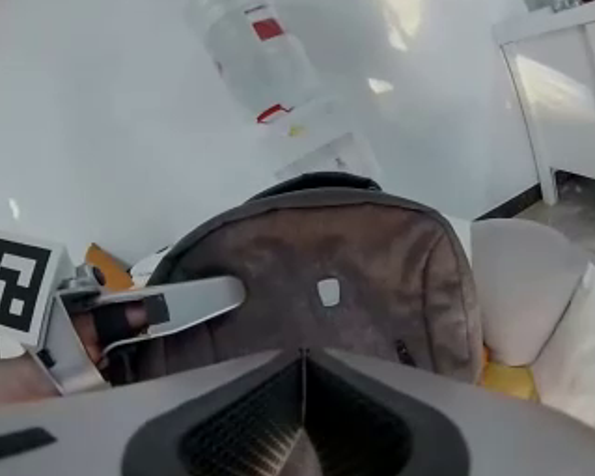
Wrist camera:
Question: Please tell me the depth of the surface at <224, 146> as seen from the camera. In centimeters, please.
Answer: 102.1 centimeters

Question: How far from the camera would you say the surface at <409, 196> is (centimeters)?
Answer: 109.0 centimeters

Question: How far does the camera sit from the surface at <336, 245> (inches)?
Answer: 9.1 inches

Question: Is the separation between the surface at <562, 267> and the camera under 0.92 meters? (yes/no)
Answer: Yes

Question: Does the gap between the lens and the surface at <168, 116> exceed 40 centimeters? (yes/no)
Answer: Yes

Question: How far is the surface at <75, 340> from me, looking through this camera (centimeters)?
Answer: 13.5 centimeters

